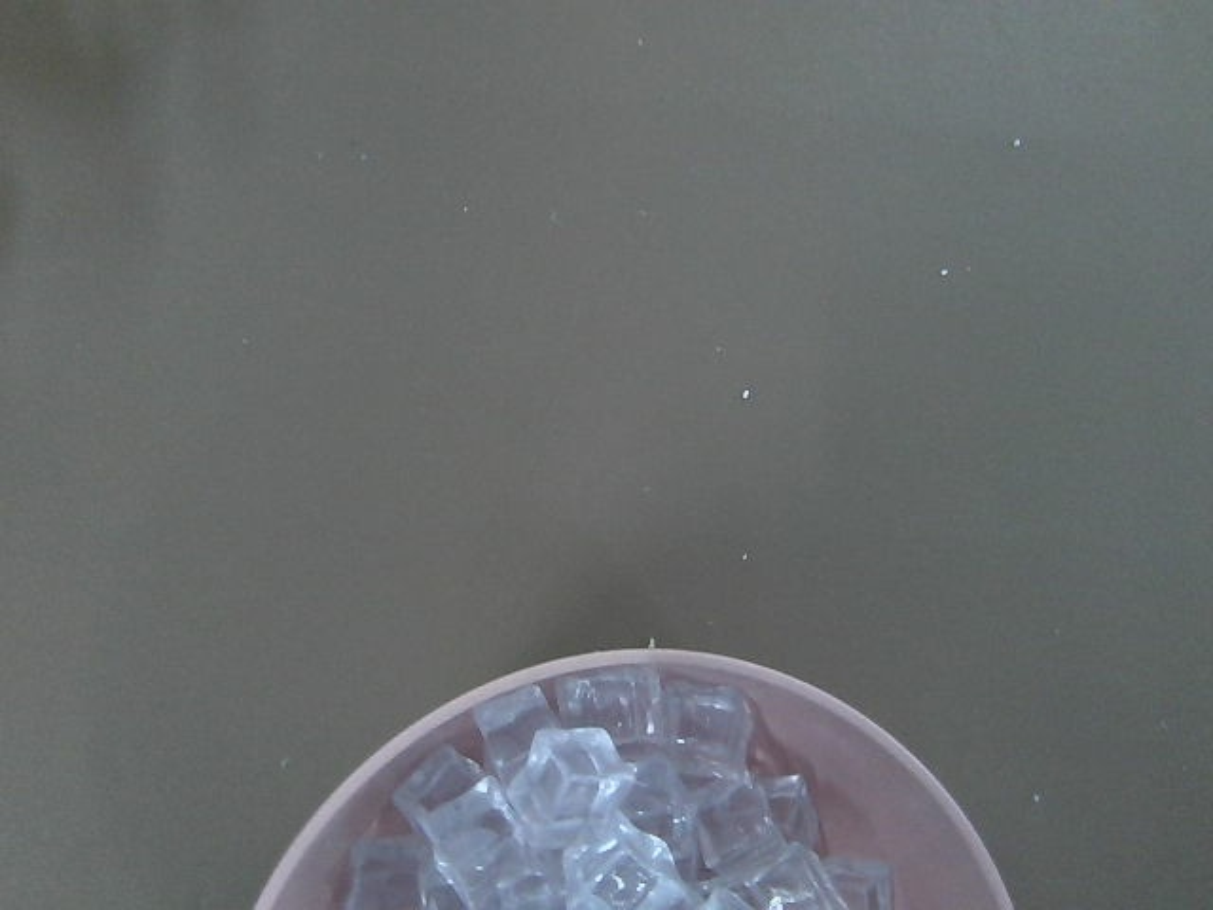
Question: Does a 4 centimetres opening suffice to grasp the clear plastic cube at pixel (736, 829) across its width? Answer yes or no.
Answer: yes

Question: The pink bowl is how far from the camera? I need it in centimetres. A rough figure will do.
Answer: The depth is 25 centimetres.

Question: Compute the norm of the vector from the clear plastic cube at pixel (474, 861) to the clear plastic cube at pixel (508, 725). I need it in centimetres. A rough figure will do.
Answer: Estimated: 4 centimetres.

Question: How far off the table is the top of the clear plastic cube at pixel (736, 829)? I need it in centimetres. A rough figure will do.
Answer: It reaches 6 centimetres.

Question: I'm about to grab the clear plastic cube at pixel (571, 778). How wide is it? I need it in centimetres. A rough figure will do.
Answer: Roughly 3 centimetres.

